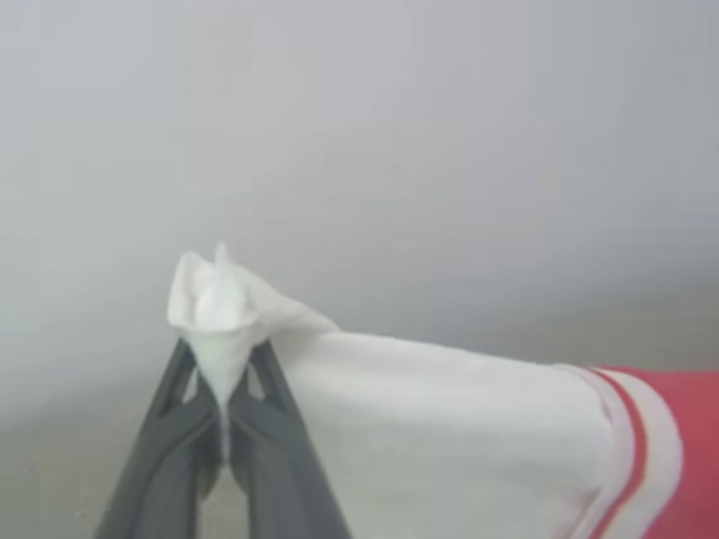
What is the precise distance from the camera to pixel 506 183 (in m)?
0.596

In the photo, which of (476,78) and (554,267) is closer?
(476,78)

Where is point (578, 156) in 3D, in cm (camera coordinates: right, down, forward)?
(21.7, -11.4, 60.2)

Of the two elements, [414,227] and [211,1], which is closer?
[211,1]

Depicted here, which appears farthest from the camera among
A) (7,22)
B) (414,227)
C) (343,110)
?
(414,227)

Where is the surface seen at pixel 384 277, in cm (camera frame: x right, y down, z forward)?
(2.6, 0.9, 62.2)

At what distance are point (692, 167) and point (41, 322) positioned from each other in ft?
2.368

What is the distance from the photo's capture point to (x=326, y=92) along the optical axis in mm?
495

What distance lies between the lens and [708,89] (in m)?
0.599

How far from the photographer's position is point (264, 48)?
1.505 ft

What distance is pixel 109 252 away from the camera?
1.698 feet

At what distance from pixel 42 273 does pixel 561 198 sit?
1.807 ft

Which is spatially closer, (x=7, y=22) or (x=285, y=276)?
(x=7, y=22)

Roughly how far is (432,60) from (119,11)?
10.67 inches

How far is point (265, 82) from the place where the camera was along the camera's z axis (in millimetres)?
475

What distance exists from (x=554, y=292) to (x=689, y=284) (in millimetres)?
183

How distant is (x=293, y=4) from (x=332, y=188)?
0.561 feet

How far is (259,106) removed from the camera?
48.4 cm

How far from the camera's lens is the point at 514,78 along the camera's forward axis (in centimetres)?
53.7

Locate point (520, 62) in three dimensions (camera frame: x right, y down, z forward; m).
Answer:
(0.141, -0.187, 0.531)

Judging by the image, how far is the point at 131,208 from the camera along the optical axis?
0.499 metres

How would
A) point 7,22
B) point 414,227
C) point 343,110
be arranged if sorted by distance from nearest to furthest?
point 7,22, point 343,110, point 414,227

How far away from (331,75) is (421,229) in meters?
0.193
